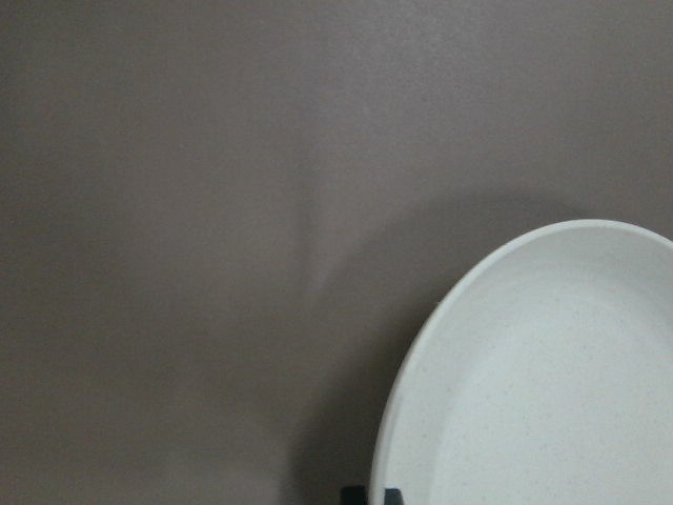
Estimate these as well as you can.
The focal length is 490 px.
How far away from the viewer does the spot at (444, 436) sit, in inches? About 6.8 inches
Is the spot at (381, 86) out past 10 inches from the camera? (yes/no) No
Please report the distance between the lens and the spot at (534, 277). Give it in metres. About 0.184 metres
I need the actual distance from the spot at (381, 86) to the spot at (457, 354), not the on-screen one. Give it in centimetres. About 10.4 centimetres
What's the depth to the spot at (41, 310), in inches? About 5.9 inches
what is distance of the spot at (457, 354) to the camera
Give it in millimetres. About 173 millimetres
